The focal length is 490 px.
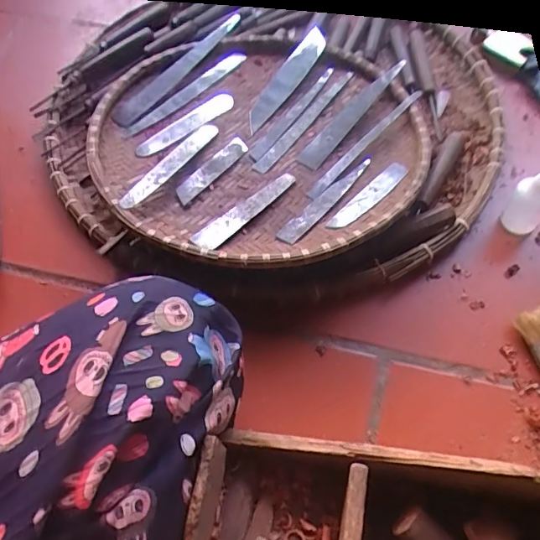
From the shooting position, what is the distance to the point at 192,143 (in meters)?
0.49

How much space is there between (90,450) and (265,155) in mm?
331

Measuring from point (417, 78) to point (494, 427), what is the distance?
40.8cm

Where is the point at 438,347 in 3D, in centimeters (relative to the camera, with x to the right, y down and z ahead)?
(15.2, 7.0, 43.8)

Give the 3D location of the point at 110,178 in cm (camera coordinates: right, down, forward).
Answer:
(-15.5, -8.9, 47.2)

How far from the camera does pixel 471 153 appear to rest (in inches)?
20.54

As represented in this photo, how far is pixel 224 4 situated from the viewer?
0.59m

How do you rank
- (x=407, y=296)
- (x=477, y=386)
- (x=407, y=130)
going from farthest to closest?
1. (x=407, y=130)
2. (x=407, y=296)
3. (x=477, y=386)

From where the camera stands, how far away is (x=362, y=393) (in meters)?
0.42

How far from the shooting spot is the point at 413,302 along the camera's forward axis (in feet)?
1.51

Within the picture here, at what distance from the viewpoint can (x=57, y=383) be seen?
28.5 cm

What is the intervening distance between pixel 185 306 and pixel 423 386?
226mm

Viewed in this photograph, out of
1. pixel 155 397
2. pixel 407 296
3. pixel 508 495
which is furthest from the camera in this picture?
pixel 407 296

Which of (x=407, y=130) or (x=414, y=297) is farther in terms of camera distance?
(x=407, y=130)

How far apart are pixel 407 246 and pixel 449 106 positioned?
0.703 ft

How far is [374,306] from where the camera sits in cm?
45.7

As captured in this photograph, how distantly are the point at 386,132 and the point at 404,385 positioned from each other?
259 millimetres

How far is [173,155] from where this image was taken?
0.48 metres

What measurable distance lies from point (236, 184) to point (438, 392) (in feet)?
0.88

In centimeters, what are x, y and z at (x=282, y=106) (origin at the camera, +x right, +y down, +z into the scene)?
(1.3, -17.7, 52.7)

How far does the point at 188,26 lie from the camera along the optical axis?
1.823 feet

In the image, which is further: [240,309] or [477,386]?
[240,309]

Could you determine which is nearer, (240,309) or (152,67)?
(240,309)
